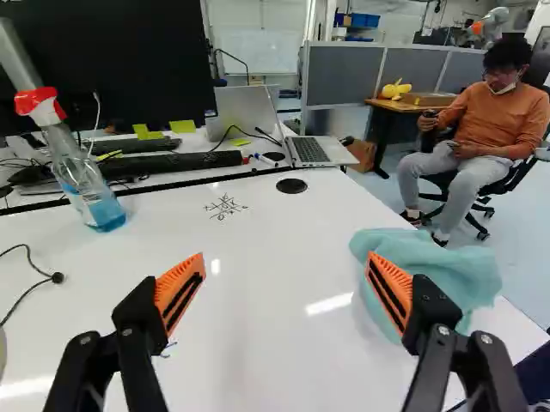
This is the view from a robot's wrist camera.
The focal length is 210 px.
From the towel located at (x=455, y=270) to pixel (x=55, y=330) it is 51.7 cm.
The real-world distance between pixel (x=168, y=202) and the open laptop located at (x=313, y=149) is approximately 52.3 cm.
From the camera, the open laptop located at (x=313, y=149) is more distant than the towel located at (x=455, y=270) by 50.9 cm.
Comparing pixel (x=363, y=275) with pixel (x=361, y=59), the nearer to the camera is pixel (x=363, y=275).
